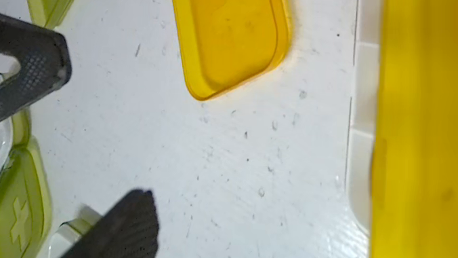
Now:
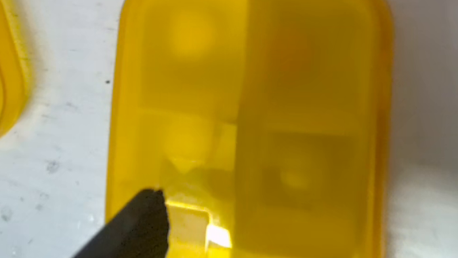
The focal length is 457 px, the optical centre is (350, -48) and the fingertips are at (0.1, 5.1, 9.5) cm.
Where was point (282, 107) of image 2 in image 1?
[455, 35]
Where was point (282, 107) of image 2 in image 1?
[455, 35]
